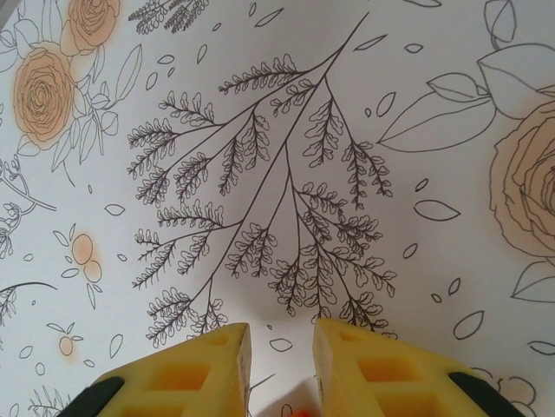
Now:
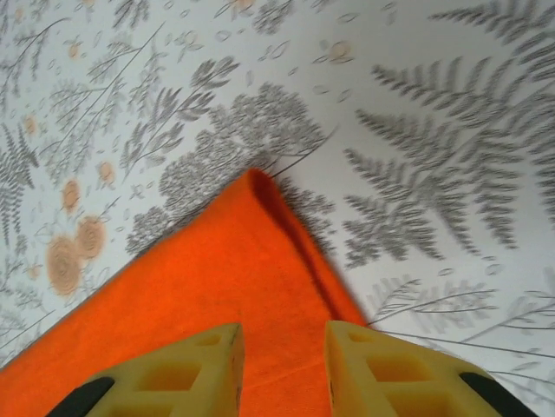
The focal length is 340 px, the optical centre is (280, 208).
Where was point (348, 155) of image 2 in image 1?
out of view
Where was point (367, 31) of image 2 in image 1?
out of view
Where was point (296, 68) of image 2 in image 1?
out of view
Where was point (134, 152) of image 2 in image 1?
out of view
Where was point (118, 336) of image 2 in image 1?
out of view
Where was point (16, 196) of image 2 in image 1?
out of view
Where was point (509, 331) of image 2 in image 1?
out of view
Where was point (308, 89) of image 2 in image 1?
out of view
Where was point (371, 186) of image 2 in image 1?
out of view
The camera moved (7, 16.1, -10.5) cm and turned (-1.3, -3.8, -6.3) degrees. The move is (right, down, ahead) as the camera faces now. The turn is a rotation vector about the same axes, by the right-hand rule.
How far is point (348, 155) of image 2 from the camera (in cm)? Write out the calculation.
Same point in image 1: out of view, so can't triangulate
Estimated depth ≈ 15.4 cm
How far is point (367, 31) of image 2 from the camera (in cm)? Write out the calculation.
Same point in image 1: out of view, so can't triangulate
Estimated depth ≈ 14.9 cm
